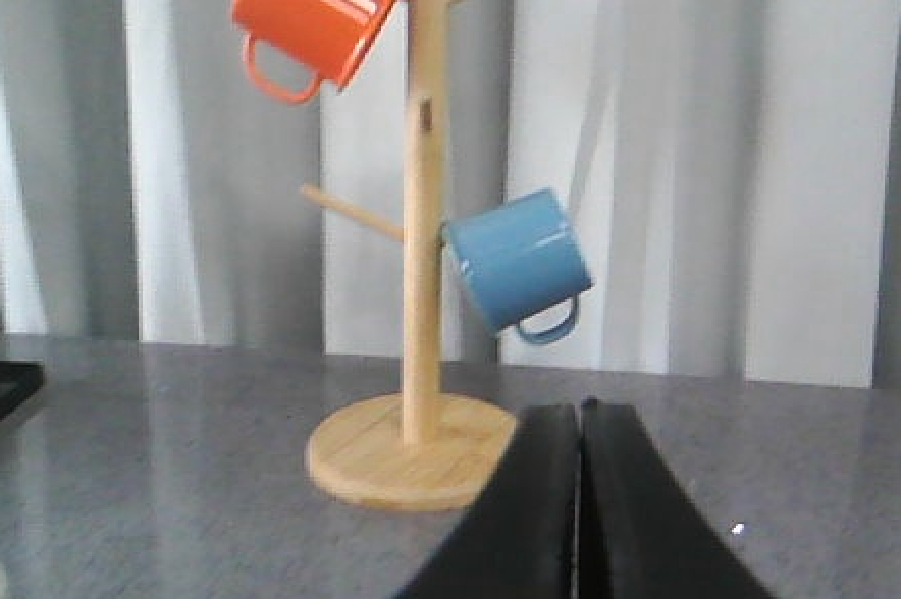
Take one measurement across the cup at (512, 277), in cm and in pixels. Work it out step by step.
Actual size: about 6.7 cm
Opposite edges: (468, 294), (580, 251)
Apparent size = sqrt((580 - 468)^2 + (294 - 251)^2) = 120 px
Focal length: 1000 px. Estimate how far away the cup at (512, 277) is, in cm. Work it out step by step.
Distance from the camera = focal length * actual size / apparent size = 1000 * 6.7 / 120 = 55.8 cm
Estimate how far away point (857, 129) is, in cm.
69.2
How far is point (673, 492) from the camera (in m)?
0.091
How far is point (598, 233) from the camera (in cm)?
72.0
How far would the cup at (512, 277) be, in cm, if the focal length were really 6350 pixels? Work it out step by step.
Distance from the camera = focal length * actual size / apparent size = 6350 * 6.7 / 120 = 354.5 cm
